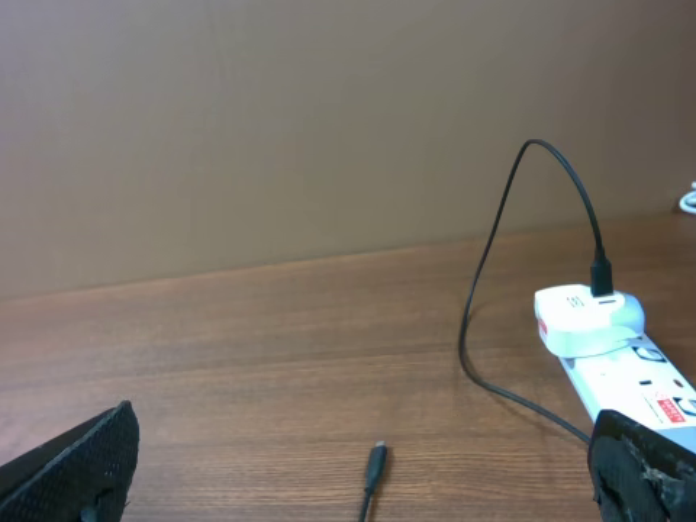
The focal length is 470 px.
The spot at pixel (31, 428) or the spot at pixel (566, 358), farther from camera? Reply in plain English.
I'd go with the spot at pixel (31, 428).
The spot at pixel (503, 328) or the spot at pixel (196, 280), farther from camera? Reply in plain English.
I'd go with the spot at pixel (196, 280).
The spot at pixel (251, 466) or the spot at pixel (183, 241), farther from camera? Reply in plain English.
I'd go with the spot at pixel (183, 241).
Determine the distance from the spot at pixel (503, 328) to the spot at pixel (31, 428). Give it in m. Reply in plain English.
roughly 0.441 m
What depth does the camera see the spot at pixel (663, 106) at, in m? Reply in plain English.
Depth: 0.519 m.
